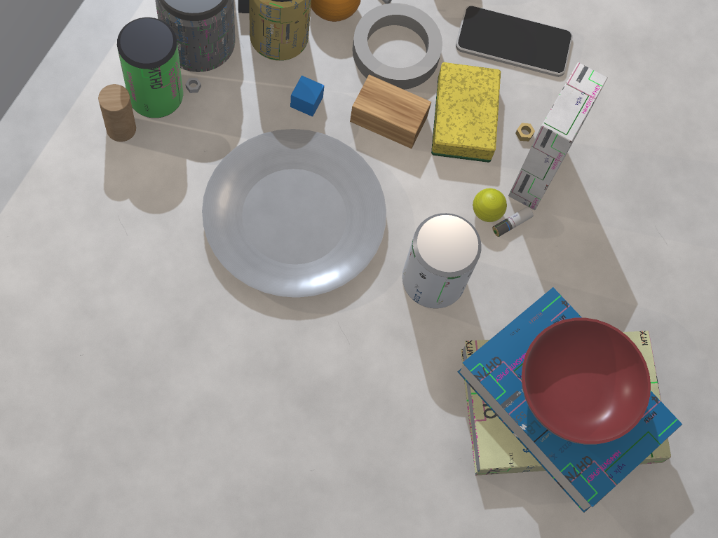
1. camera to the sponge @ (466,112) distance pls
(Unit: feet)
Roughly 4.6 ft from the viewpoint.
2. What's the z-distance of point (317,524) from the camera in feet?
Depth: 4.1 ft.
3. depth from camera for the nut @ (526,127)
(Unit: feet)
That's 4.7 ft.
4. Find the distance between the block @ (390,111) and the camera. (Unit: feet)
The block @ (390,111) sits about 4.5 ft away.
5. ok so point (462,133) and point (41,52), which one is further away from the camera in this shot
Farther: point (41,52)
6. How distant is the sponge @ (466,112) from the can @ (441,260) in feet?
Roughly 0.8 ft in a straight line.
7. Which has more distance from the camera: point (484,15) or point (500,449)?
Point (484,15) is further.
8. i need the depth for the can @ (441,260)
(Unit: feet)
Roughly 4.1 ft.
